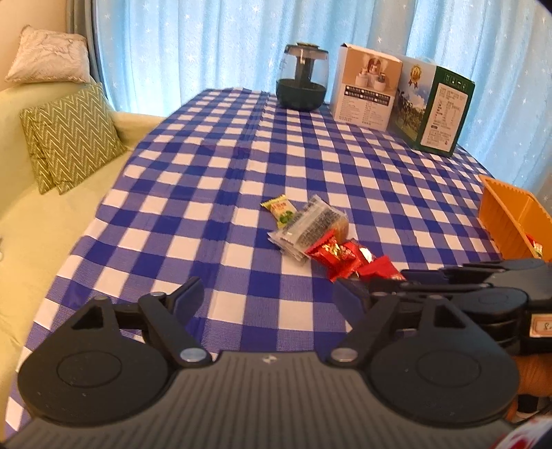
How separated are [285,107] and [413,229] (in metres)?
0.437

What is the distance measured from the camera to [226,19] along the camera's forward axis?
2.376 ft

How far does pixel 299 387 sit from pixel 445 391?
35mm

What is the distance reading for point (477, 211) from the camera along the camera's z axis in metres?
0.354

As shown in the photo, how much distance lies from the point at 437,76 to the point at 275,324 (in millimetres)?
539

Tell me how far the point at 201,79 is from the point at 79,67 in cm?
61.7

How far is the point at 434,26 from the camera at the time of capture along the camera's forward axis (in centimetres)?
52.6

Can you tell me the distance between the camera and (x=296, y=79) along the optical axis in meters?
0.562

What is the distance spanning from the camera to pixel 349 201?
32.5 centimetres

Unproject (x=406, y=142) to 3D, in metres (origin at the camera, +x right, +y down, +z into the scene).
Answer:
(0.323, -0.177, 0.524)

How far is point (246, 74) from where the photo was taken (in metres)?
0.858

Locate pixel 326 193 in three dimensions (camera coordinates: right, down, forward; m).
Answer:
(0.075, -0.032, 0.333)

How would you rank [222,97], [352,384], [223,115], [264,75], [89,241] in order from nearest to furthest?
1. [352,384]
2. [89,241]
3. [223,115]
4. [222,97]
5. [264,75]

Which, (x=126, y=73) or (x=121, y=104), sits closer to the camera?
(x=126, y=73)

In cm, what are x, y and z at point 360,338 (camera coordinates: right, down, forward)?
(2.7, 3.5, 6.6)

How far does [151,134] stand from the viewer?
0.413m

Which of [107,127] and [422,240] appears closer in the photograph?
[422,240]

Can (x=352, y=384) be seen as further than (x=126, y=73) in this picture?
No

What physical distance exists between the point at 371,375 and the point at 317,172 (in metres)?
0.339

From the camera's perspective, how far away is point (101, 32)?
2.638ft

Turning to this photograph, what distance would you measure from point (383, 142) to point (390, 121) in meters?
0.152

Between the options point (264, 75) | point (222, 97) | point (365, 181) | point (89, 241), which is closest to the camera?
point (89, 241)

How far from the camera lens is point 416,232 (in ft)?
0.964
